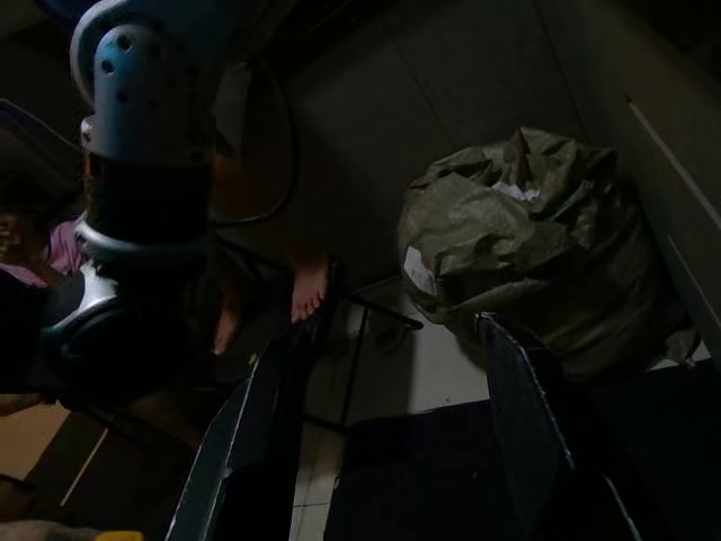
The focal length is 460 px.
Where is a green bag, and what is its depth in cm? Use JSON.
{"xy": [542, 258], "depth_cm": 80.1}
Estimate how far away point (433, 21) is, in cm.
100.9
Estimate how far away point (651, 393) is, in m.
0.868
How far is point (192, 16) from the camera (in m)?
0.205
